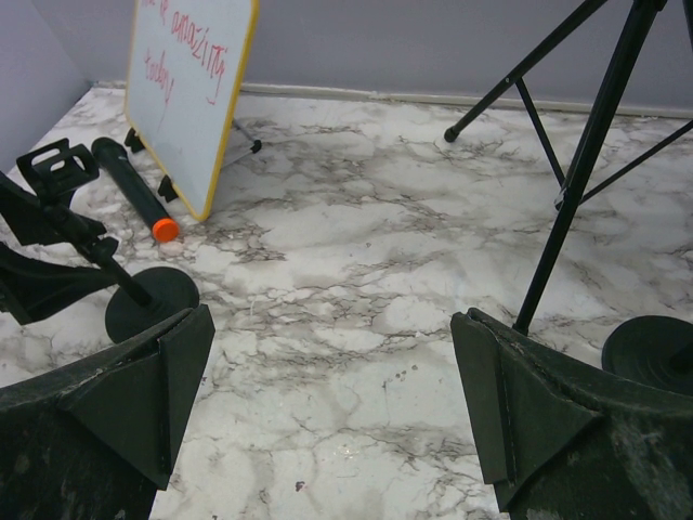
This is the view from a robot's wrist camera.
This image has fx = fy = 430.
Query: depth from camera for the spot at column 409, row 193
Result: 57 centimeters
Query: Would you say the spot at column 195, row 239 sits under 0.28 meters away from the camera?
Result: Nope
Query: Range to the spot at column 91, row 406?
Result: 8 centimeters
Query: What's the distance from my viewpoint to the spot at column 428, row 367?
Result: 43 centimeters
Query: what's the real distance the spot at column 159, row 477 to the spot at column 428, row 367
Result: 35 centimeters
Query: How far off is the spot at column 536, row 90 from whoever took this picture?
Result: 65 centimeters
